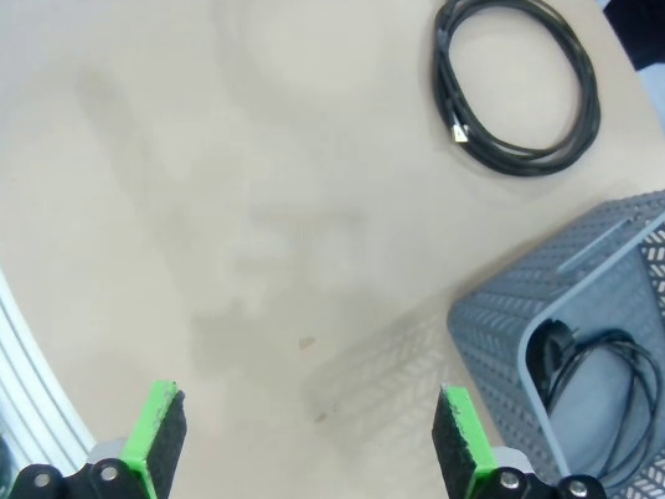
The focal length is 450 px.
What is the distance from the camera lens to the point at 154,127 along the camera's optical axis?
30.7 centimetres

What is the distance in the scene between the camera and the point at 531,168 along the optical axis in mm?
329

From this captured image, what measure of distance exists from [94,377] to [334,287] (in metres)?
0.20

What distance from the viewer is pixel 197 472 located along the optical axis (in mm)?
311

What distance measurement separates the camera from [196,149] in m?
0.31

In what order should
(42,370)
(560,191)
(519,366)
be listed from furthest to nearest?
(42,370)
(560,191)
(519,366)

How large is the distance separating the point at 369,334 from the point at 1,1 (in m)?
0.44

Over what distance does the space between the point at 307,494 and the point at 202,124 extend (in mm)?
294

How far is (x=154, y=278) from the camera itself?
1.009 feet

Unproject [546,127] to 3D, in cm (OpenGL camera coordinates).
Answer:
(18.0, 10.5, -34.3)

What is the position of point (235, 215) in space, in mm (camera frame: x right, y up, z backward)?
(-69, 24, -314)

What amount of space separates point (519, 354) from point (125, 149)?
293 millimetres

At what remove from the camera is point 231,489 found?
1.029 ft

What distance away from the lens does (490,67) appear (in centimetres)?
33.6

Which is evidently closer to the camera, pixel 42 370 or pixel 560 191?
pixel 560 191

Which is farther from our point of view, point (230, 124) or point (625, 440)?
point (625, 440)

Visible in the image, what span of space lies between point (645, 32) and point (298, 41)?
63.7 centimetres

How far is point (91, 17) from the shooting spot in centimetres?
29.8

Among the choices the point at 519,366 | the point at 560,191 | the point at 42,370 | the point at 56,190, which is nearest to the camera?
the point at 519,366

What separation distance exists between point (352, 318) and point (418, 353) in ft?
0.19

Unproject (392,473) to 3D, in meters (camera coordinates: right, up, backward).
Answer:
(0.047, -0.179, -0.328)

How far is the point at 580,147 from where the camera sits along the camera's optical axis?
0.34 m

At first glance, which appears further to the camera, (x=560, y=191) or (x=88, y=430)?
(x=560, y=191)
